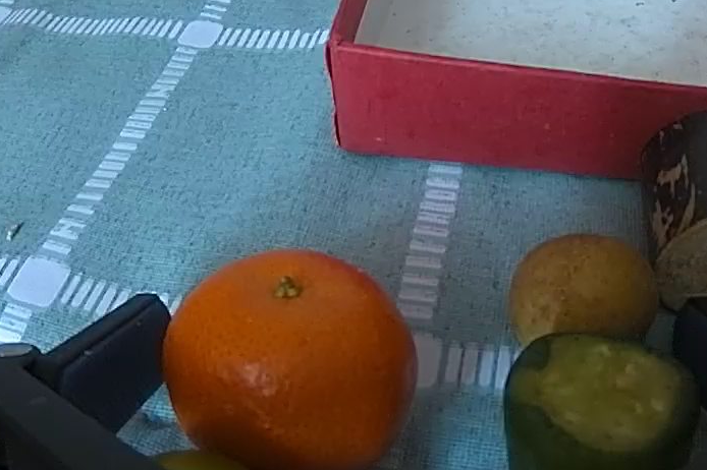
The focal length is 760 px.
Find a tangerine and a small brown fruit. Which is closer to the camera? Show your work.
Tangerine: pixel (289, 361), depth ≈ 11.2 cm
Small brown fruit: pixel (573, 284), depth ≈ 13.7 cm
Compare the depths: 11.2 < 13.7
Closer: tangerine
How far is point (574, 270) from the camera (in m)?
0.14
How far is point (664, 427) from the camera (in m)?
0.10
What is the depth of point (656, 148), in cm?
16.6
